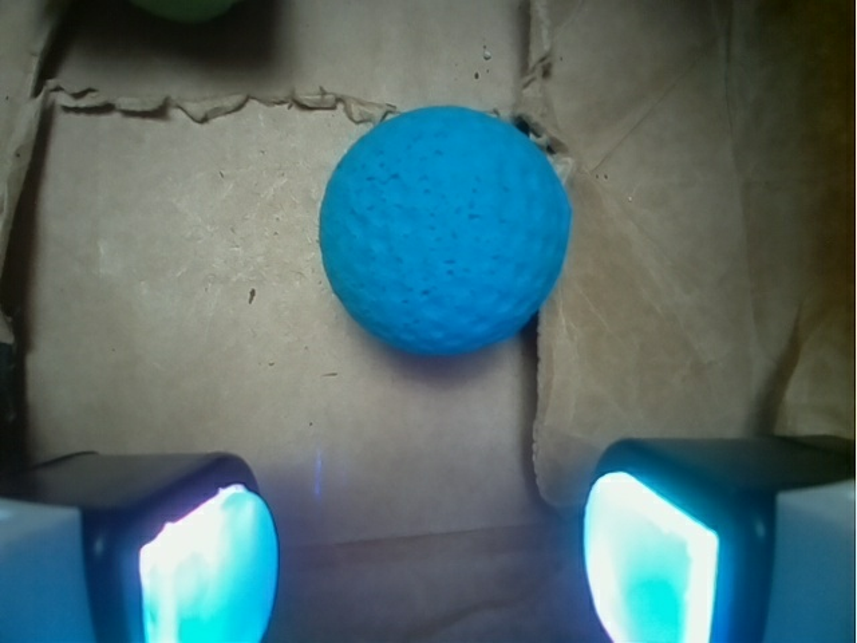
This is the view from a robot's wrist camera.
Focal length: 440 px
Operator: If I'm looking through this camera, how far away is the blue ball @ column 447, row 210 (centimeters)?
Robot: 5.6 cm
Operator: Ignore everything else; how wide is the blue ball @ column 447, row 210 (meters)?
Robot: 0.036 m
